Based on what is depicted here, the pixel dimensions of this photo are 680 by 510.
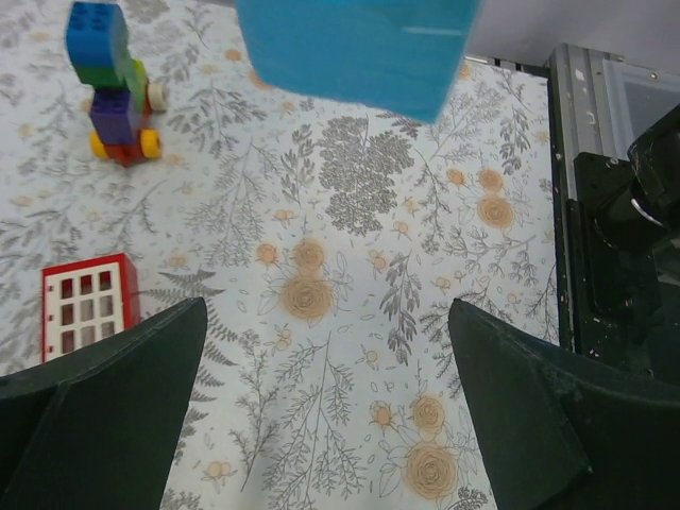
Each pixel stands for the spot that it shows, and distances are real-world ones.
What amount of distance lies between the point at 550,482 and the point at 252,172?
0.393 meters

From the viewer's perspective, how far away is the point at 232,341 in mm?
351

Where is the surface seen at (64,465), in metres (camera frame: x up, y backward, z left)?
(-0.036, -0.071, 0.046)

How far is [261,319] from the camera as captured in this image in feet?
1.189

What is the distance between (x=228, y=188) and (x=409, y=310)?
213mm

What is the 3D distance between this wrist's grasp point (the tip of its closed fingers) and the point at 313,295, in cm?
22.8

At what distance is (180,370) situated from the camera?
12.5 centimetres

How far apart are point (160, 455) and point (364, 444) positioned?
0.244 meters

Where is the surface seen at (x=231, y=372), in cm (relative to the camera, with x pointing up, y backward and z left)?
(-9.3, -34.0, 8.2)

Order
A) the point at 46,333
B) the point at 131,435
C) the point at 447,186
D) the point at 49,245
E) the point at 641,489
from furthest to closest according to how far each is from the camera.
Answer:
1. the point at 447,186
2. the point at 49,245
3. the point at 46,333
4. the point at 131,435
5. the point at 641,489

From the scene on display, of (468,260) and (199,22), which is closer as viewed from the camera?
(468,260)

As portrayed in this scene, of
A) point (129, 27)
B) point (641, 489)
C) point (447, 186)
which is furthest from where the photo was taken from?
point (129, 27)

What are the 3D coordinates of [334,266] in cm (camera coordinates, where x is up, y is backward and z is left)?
(-0.7, -39.2, -0.2)

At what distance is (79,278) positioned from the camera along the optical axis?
0.328m

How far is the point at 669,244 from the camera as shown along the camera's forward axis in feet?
1.428

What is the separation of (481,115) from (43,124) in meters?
0.489

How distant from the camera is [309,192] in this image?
1.395ft

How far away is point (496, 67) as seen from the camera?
0.541 m

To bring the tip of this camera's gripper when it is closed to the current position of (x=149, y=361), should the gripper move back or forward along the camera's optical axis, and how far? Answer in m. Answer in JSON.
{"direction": "back", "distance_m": 0.046}

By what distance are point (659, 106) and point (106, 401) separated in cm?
69.5

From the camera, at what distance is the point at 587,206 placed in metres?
0.442

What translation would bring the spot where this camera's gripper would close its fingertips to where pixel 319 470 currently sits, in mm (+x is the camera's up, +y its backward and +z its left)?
(-142, -165, 8)

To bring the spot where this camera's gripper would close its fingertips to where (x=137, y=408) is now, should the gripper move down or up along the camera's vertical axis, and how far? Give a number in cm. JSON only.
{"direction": "down", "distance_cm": 1.7}

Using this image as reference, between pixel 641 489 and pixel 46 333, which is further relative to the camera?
pixel 46 333

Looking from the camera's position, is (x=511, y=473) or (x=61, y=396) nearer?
(x=61, y=396)

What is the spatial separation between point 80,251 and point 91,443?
34.9 cm

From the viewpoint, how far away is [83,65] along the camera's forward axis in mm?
331
